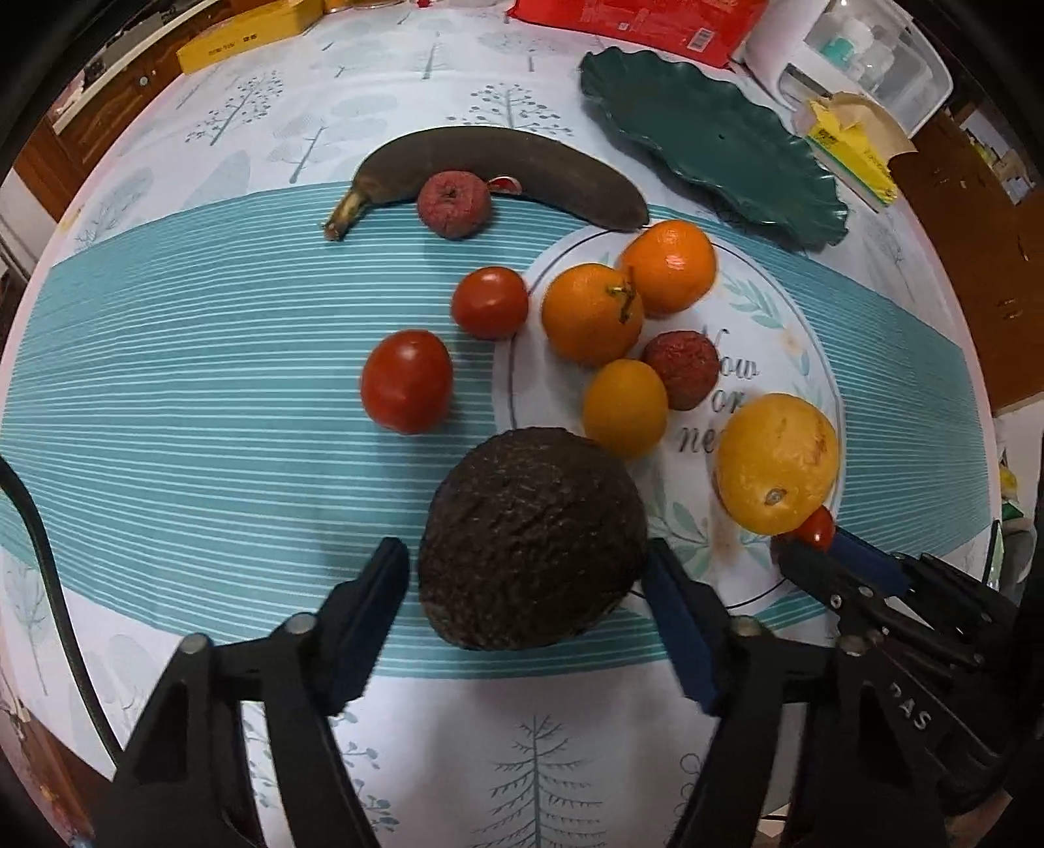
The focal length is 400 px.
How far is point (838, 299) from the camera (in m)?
0.204
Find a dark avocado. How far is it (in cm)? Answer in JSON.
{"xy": [532, 545], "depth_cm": 8.5}
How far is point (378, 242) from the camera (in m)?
0.159
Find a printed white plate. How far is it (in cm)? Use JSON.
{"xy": [776, 325], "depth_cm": 18.5}
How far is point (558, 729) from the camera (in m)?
0.126
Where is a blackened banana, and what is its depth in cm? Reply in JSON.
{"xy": [495, 166], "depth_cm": 15.0}
